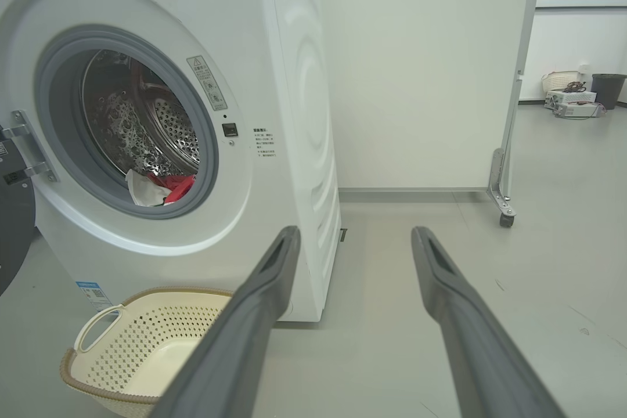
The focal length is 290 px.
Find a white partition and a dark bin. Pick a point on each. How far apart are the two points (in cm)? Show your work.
White partition: at (426, 92), depth ≈ 92.4 cm
Dark bin: at (608, 90), depth ≈ 221.7 cm
Offset across the image ≈ 199.3 cm
Depth offset = 221.7 - 92.4 = 129.3 cm
Straight-line distance = √(offset across the image² + depth offset²) = √(199.3² + 129.3²) = 237.6 cm
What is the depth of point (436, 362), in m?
0.60
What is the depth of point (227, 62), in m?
0.39
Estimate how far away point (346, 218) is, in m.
1.13
